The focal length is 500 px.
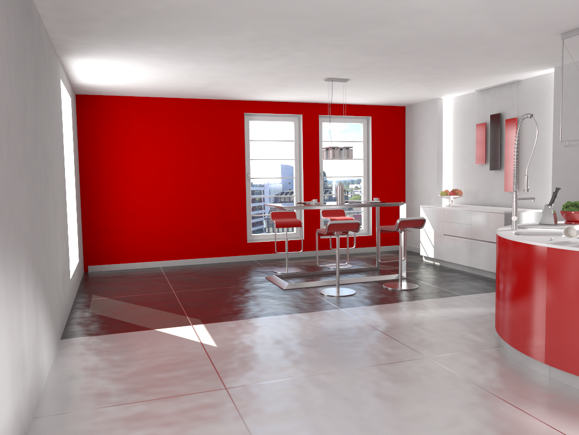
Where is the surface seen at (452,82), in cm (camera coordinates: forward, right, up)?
(687, 223, 184)

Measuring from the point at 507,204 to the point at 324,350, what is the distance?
4423 mm

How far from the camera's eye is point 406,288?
5.93 metres

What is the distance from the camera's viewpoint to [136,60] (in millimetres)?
5301

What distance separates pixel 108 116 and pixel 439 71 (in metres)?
4.70

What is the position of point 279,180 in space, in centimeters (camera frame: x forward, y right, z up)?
(848, -18, 63)

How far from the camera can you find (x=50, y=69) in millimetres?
4365

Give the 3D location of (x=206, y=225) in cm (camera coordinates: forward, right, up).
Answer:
(800, -132, -13)

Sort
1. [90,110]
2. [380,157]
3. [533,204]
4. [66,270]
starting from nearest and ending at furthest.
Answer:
[66,270] → [533,204] → [90,110] → [380,157]

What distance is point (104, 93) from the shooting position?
23.6 feet

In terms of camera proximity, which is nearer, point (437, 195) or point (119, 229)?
point (119, 229)

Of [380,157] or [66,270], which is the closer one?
[66,270]

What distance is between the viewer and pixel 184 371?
3.49 meters

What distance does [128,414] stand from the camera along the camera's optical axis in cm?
286

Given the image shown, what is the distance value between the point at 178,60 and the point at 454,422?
171 inches

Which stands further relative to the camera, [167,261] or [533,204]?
[167,261]

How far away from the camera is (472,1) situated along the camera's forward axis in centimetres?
370

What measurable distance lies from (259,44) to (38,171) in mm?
2368

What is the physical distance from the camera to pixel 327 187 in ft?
28.8

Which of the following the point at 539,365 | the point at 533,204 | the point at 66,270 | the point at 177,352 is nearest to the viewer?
the point at 539,365

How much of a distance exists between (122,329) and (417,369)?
261 cm

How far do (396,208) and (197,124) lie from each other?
151 inches

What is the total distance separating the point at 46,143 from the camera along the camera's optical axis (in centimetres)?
390
